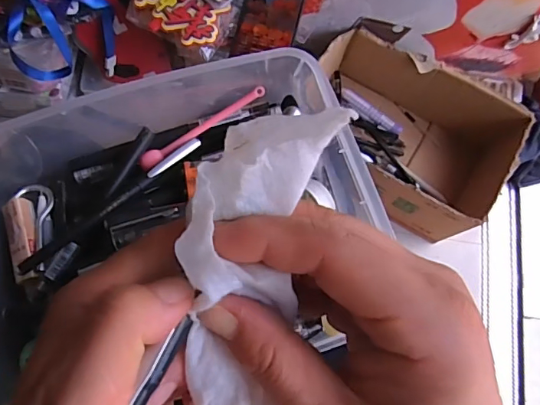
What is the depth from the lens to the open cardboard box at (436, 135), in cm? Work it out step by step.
Edges: (319, 60), (515, 168)
True size parallel to the image plane: about 36.6 cm
Size in pixels = sqrt((515 - 319)^2 + (168 - 60)^2) = 224 px
Focal length: about 470 px
Distance = focal length * true size / size in pixels = 470 * 36.6 / 224 = 76.8 cm
